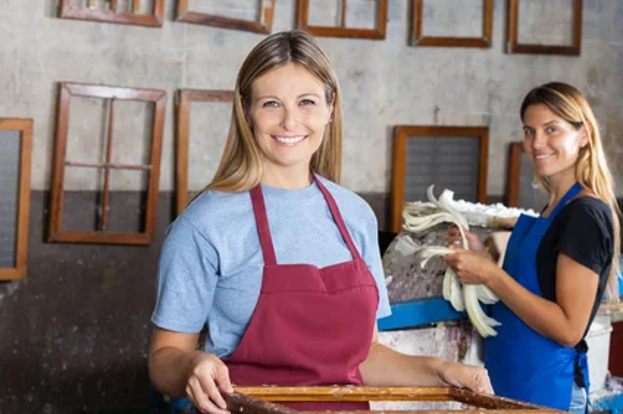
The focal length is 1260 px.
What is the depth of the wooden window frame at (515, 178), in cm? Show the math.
Edges: (517, 141), (510, 206)
Real size ≈ 33.1 cm
Size in the image = √((517 − 510)² + (206 − 141)²) = 65 px
Depth = focal length × real size / size in the image = 1260 × 33.1 / 65 = 641.6 cm
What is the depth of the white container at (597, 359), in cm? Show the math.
Edges: (601, 315), (595, 394)
Real size ≈ 29.0 cm
Size in the image = √((601 − 595)² + (394 − 315)²) = 79 px
Depth = focal length × real size / size in the image = 1260 × 29.0 / 79 = 462.5 cm
